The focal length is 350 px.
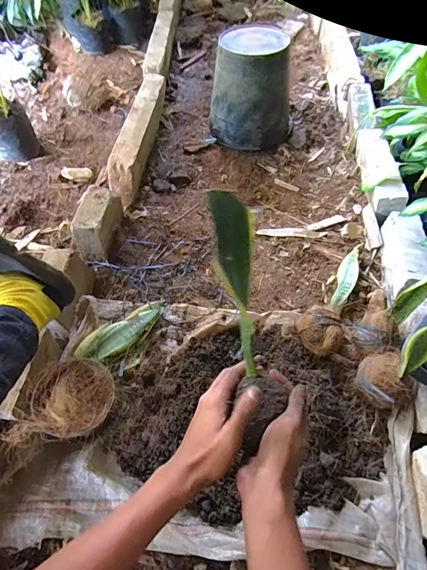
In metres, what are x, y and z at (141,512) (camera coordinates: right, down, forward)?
(-0.069, 0.219, 0.342)

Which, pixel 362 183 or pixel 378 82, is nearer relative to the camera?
pixel 362 183

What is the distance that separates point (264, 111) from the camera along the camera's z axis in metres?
1.26

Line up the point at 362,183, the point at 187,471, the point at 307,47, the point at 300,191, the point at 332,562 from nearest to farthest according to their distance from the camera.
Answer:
the point at 187,471
the point at 332,562
the point at 362,183
the point at 300,191
the point at 307,47

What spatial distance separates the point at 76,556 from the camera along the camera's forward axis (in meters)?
0.31

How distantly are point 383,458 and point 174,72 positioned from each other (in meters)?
1.78

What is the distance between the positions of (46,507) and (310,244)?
2.993 feet

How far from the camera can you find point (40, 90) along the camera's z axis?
4.968 ft

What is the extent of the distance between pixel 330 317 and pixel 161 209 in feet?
2.11

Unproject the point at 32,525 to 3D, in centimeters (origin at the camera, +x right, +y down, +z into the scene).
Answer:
(-31.5, 41.7, 61.4)

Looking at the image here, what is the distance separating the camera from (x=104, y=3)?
67.11 inches

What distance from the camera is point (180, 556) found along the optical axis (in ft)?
2.02

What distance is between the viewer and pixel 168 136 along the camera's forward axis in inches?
54.56

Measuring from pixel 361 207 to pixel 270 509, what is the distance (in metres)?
1.00

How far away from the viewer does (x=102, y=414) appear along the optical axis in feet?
2.12

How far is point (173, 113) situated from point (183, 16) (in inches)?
36.73

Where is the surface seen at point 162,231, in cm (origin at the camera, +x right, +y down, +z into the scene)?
(-15.7, -16.5, 110.0)

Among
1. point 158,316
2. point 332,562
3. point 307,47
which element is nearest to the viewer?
point 332,562

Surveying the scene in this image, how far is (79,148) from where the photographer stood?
1.35 metres

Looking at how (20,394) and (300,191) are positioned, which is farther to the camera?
(300,191)

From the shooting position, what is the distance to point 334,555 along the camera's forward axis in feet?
2.09

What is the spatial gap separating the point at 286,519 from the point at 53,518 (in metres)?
0.49

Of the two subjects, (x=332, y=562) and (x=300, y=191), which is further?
(x=300, y=191)
